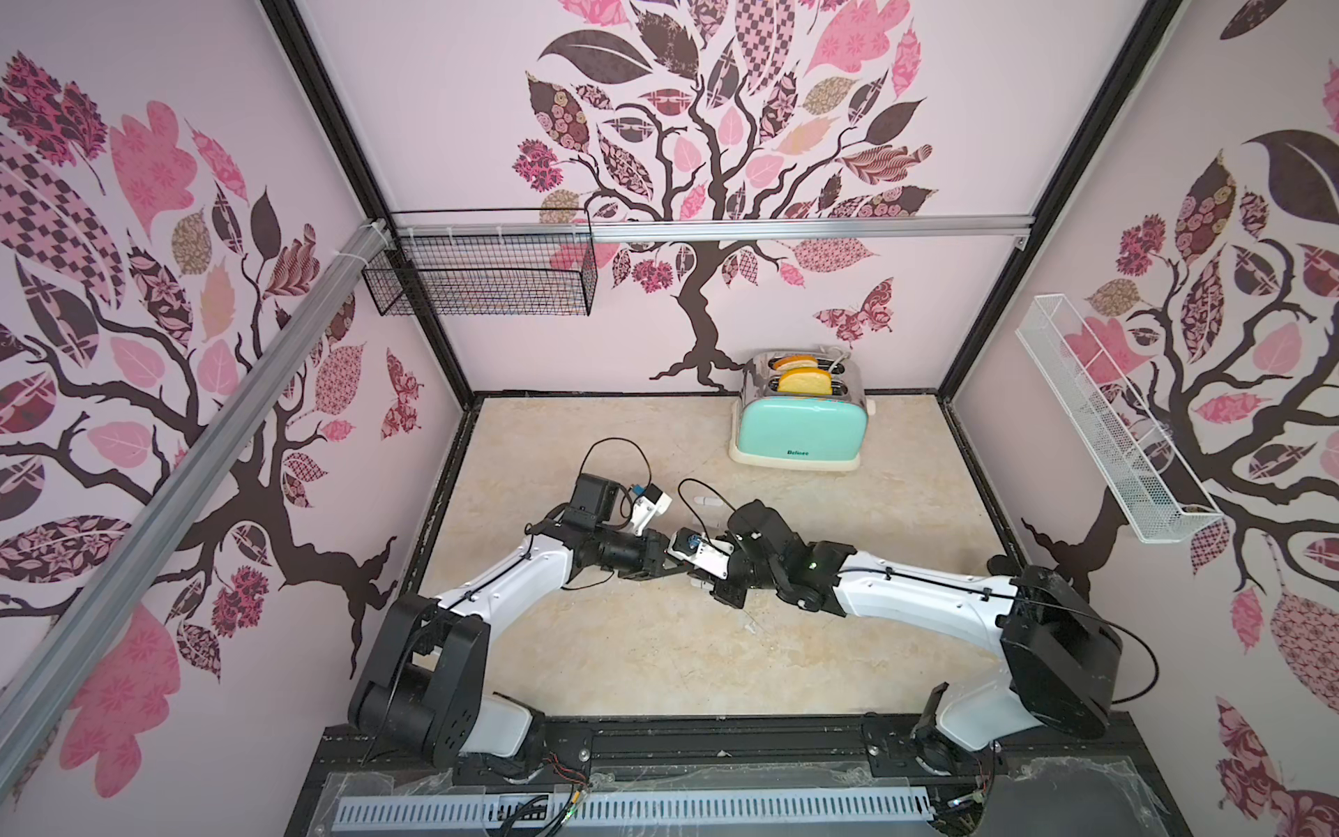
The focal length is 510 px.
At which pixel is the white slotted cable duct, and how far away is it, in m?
(863, 802), 0.716 m
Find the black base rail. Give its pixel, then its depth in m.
(736, 759), 0.754 m
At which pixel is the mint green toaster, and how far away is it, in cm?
(795, 412), 97.1 cm
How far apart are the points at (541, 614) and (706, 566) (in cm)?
35.8
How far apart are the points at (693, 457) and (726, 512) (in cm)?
15.4
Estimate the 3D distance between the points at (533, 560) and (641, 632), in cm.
37.1
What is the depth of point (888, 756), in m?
0.744
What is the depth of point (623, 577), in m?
0.788
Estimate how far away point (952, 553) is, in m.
0.966
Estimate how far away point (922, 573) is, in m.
0.536
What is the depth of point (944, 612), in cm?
49.5
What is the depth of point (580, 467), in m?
0.728
